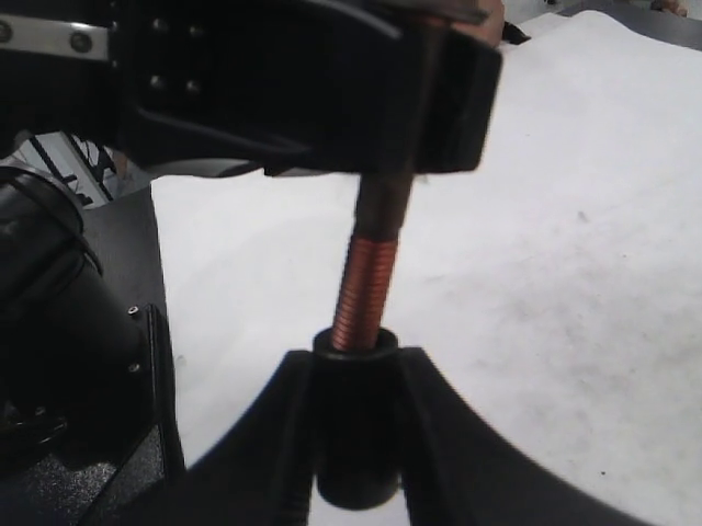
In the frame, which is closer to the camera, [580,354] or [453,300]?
[580,354]

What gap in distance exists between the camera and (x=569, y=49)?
0.648 meters

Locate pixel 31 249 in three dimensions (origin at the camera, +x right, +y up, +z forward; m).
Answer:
(-0.206, -0.006, 0.346)

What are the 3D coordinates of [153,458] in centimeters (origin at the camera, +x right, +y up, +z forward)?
(-12.6, -13.8, 34.1)

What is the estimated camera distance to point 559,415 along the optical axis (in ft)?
0.976

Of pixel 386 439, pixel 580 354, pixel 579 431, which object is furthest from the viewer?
pixel 580 354

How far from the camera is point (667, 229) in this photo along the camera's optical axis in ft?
1.262

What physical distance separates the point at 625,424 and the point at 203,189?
48.9 centimetres

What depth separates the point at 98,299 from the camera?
1.274 ft

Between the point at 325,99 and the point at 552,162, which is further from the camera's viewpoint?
the point at 552,162

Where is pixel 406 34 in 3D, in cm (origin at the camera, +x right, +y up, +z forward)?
(0.8, 3.1, 8.2)

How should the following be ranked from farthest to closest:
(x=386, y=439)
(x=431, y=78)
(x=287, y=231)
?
(x=287, y=231) → (x=386, y=439) → (x=431, y=78)

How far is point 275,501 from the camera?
65 millimetres

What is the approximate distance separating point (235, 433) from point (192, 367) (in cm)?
34.1

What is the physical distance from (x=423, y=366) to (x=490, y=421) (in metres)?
0.225

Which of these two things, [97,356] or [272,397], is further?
[97,356]

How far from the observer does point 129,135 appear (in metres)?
0.117

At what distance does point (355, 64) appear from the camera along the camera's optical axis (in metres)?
0.087

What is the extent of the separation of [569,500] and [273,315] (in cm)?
37.1

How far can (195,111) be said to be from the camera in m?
0.107

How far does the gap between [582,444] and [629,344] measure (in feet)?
0.240

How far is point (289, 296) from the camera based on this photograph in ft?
1.431

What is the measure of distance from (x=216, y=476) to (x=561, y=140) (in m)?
0.499
